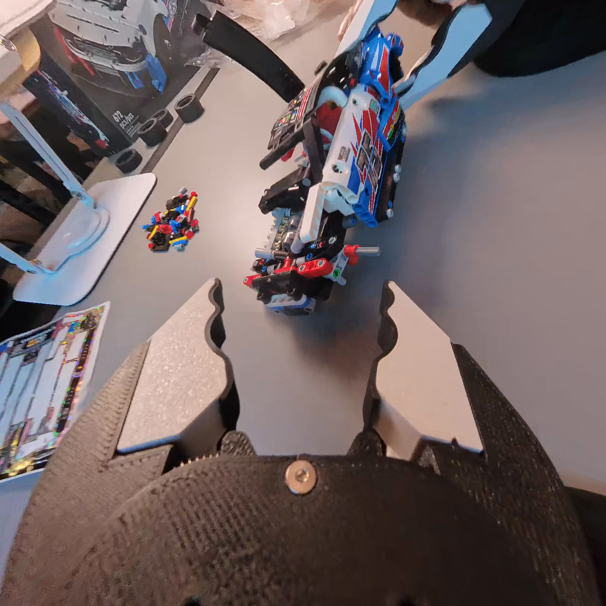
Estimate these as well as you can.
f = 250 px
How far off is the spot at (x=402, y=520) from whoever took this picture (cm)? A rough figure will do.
4 centimetres.
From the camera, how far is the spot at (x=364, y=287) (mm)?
200 millimetres.
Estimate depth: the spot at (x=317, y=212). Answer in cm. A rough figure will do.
14 centimetres.
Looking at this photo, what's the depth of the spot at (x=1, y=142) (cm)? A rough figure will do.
131 centimetres.
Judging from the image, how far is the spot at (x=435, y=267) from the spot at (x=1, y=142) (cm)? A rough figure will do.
214 centimetres.
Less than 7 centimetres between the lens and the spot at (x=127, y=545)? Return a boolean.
True
